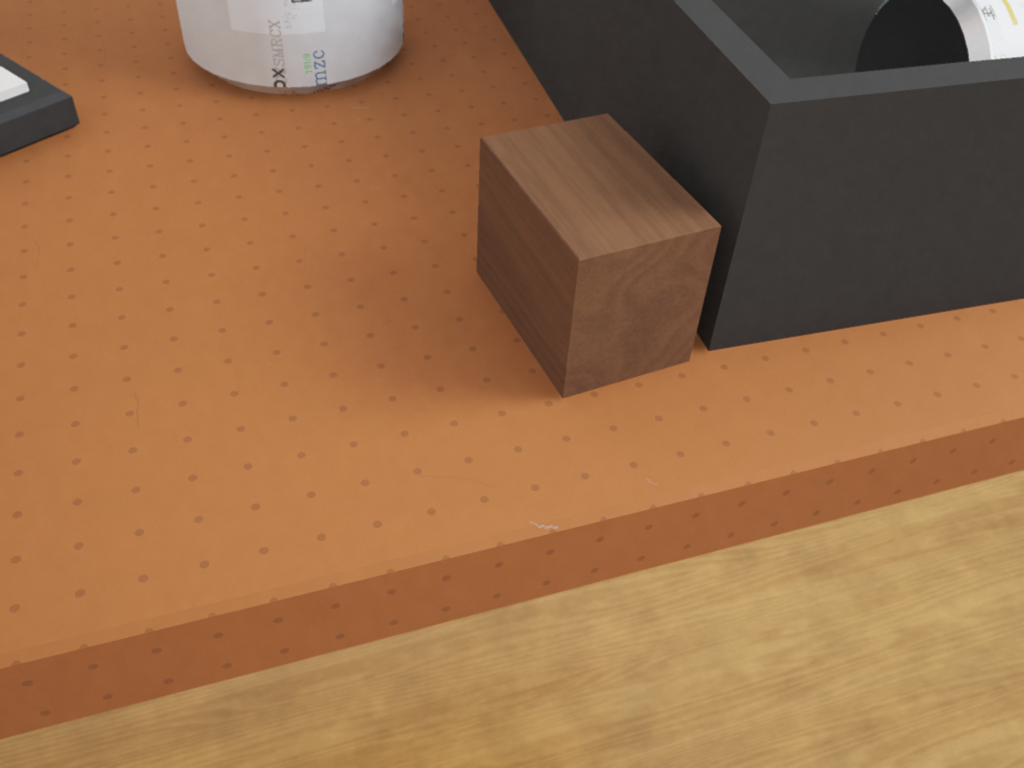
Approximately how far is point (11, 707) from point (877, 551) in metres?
1.347

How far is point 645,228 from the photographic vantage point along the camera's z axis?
9.20 inches

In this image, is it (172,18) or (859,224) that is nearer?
(859,224)

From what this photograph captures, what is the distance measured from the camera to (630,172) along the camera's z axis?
0.824 feet

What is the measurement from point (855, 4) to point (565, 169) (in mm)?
263

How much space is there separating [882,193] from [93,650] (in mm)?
213

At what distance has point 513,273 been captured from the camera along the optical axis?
26.4cm

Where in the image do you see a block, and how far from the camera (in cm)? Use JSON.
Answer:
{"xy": [591, 251], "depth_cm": 22.6}

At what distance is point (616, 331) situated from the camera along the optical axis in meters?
0.246

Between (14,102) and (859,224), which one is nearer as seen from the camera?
(859,224)

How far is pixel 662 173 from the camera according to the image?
0.252 meters

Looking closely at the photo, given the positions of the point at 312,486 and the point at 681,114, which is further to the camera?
the point at 681,114

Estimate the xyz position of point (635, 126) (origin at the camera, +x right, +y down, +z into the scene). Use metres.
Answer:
(0.037, -0.078, 0.296)

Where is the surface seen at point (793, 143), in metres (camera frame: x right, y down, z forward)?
(0.066, -0.056, 0.229)

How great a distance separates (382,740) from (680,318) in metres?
1.019

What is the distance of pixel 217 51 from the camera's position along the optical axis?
35.2cm

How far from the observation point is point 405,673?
1216 millimetres

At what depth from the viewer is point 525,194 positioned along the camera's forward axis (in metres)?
0.242
